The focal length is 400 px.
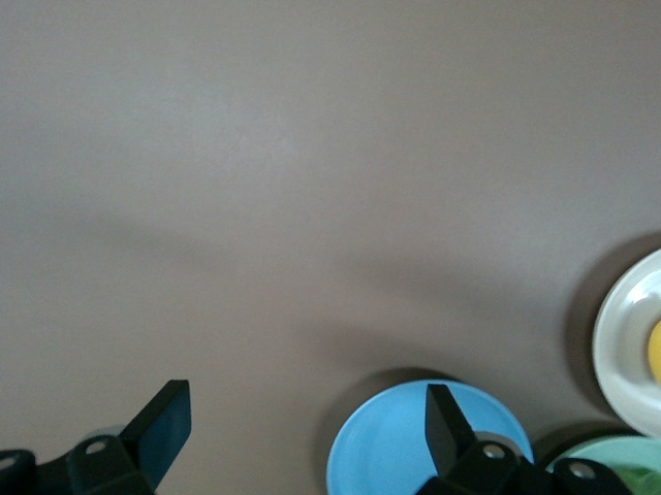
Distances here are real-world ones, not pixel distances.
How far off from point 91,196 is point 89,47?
138 millimetres

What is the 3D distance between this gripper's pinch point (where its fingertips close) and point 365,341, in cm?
23.8

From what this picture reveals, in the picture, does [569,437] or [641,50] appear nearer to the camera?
[641,50]

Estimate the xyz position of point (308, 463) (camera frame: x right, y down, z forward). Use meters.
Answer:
(-0.026, 0.220, 0.413)

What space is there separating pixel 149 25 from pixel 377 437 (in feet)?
1.487

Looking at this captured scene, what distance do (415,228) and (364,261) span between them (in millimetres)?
59

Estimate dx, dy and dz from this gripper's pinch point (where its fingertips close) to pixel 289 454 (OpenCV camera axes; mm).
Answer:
(-35, 148, 248)

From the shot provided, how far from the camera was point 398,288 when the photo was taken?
0.390 metres

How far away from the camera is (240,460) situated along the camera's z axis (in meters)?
0.414

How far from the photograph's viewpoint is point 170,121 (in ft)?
1.236

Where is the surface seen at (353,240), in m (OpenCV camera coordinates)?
(0.019, -0.011, 0.386)

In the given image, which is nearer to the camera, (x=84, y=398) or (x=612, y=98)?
(x=612, y=98)

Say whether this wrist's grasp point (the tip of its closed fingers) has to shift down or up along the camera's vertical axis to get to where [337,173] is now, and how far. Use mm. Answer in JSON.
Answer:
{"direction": "up", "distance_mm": 136}

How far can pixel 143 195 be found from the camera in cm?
38.5

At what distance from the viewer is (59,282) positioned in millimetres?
397

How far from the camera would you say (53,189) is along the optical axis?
1.268 ft

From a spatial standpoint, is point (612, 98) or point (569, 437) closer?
point (612, 98)

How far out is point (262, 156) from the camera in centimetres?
37.9

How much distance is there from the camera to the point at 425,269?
388 millimetres

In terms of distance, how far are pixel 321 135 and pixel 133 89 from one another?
0.183m

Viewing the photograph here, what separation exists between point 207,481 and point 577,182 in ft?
1.569

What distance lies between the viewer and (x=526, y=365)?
39.6 cm

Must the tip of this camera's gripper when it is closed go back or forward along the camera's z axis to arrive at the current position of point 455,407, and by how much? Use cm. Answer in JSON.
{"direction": "back", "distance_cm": 3.5}

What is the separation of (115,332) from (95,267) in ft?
0.224

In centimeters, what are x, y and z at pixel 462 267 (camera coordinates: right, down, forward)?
(12.4, 1.5, 38.7)
